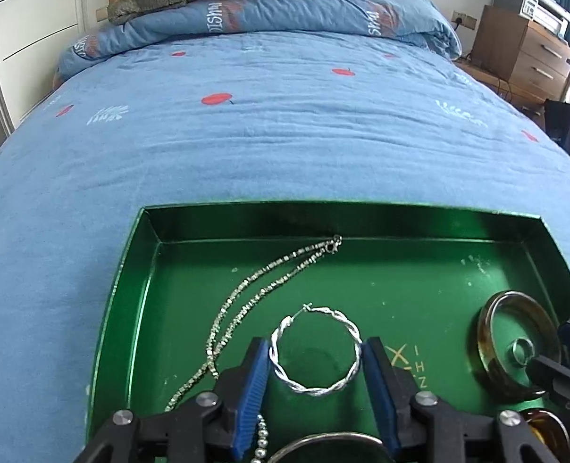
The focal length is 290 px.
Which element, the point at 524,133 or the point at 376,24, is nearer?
the point at 524,133

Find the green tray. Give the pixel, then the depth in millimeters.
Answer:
(414, 275), 170 millimeters

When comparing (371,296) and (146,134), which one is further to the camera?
(146,134)

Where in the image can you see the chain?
(268, 285)

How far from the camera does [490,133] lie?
1.187 feet

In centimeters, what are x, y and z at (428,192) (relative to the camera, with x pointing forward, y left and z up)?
(23.3, -12.5, 3.8)

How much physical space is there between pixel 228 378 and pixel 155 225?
0.124m

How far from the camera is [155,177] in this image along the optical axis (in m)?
0.241

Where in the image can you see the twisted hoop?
(316, 351)

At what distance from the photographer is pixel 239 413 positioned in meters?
0.065

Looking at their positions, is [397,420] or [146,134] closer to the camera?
[397,420]

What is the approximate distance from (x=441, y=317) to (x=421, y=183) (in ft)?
0.447

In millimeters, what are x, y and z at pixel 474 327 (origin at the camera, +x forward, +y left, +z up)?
(144, -116, -57)

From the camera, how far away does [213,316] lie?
0.153 meters

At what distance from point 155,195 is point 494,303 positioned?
0.857ft

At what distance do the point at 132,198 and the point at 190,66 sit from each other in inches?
17.02

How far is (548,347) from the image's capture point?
0.122 metres

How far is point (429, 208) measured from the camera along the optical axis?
0.554 ft

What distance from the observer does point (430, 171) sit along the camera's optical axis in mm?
257

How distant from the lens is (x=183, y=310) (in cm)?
15.6
